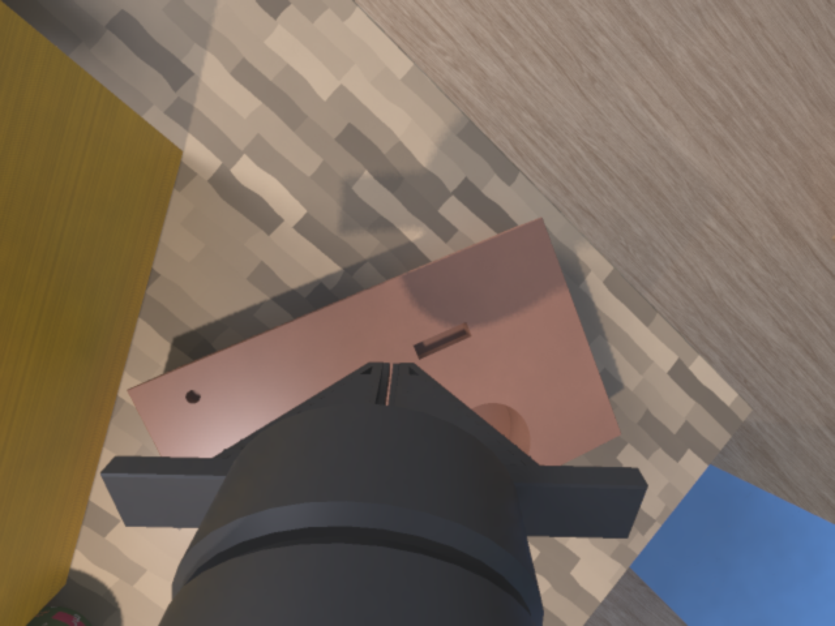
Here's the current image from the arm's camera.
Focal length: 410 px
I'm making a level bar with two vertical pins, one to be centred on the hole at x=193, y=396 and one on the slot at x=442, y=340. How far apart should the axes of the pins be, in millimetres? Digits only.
122

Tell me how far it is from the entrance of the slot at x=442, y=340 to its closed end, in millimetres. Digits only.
10

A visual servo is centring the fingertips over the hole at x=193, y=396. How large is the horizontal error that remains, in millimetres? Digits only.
90

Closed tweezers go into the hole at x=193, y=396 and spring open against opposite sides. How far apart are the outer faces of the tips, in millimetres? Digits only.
7

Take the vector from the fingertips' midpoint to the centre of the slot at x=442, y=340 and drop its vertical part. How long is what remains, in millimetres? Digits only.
32

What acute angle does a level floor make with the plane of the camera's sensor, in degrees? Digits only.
10

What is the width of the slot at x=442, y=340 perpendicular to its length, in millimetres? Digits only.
8

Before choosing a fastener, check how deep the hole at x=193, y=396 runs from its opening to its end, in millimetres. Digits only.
6

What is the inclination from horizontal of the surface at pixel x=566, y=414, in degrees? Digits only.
0

